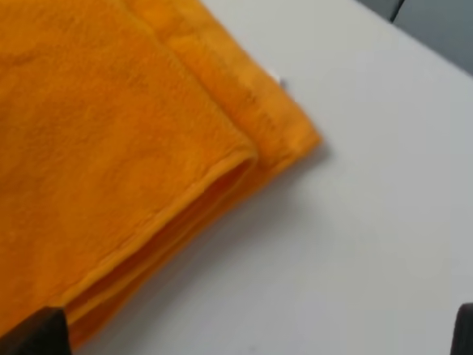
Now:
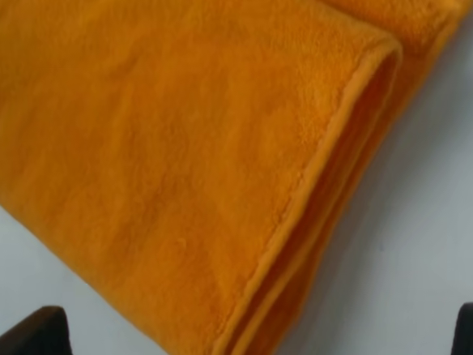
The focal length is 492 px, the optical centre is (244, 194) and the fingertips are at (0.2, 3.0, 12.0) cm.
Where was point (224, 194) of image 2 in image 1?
[75, 207]
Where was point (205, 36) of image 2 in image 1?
[109, 73]
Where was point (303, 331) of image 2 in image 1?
[93, 351]
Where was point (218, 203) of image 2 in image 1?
[62, 213]
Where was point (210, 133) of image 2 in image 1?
[79, 152]
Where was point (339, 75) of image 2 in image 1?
[210, 156]
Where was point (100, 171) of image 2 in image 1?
out of view
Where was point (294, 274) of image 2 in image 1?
[109, 297]
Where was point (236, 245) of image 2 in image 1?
[69, 255]
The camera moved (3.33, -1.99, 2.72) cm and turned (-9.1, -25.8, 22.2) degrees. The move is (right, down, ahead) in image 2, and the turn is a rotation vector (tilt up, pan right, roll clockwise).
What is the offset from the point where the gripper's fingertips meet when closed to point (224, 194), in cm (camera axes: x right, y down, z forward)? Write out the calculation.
Same point in image 1: (75, 207)
Lens distortion: small
Without the rotation = (75, 207) rotated by (9.1, 25.8, -22.2) degrees = (300, 149)
Disparity in x = 300 - 224 = 76 px
Pixels from centre = 300 - 244 = 56 px
Depth = (focal length * move right - pixels from centre * move ahead) / disparity = (492 * 3.33 - 56 * 2.72) / 76 = (1638.36 - 152.32) / 76 = 1486.04 / 76 = 19.6 cm
Right of the camera = (x - centre x) * depth / focal length = (224 - 244) * 19.6 / 492 = -0.8 cm
Down from the camera = (y - centre y) * depth / focal length = (194 - 194) * 19.6 / 492 = 0.0 cm
Offset = (right, down, depth) - fingertips = (-0.8, 0.0, 19.6) - (0.2, 3.0, 12.0) = (-1.0, -3.0, 7.6) cm
Between the fingers? no
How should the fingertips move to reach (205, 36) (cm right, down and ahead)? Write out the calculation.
Same point in image 1: (109, 73)
Lens distortion: small
Without the rotation = (109, 73) rotated by (9.1, 25.8, -22.2) degrees = (277, 12)
Disparity in x = 277 - 205 = 72 px
Pixels from centre = 277 - 244 = 33 px
Depth = (focal length * move right - pixels from centre * move ahead) / disparity = (492 * 3.33 - 33 * 2.72) / 72 = (1638.36 - 89.76) / 72 = 1548.6 / 72 = 21.5 cm
Right of the camera = (x - centre x) * depth / focal length = (205 - 244) * 21.5 / 492 = -1.7 cm
Down from the camera = (y - centre y) * depth / focal length = (36 - 194) * 21.5 / 492 = -6.9 cm
Offset = (right, down, depth) - fingertips = (-1.7, -6.9, 21.5) - (0.2, 3.0, 12.0) = (-1.9, -9.9, 9.5) cm
Between the fingers? no
